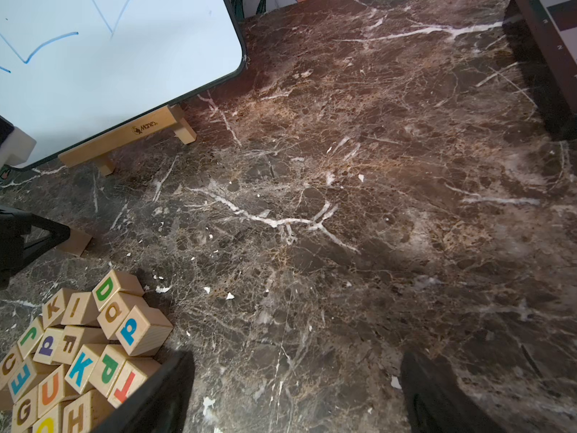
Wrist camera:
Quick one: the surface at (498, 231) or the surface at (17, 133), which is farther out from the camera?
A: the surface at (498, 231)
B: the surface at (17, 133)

B

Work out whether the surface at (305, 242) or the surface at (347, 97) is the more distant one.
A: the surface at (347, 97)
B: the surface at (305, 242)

A

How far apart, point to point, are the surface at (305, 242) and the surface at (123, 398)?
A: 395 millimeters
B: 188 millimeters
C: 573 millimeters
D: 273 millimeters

B

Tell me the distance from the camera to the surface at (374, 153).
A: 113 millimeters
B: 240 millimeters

B

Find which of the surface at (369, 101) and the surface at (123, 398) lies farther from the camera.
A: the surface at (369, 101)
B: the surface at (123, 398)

A

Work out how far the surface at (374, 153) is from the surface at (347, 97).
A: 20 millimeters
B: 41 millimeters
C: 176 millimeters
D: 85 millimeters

D

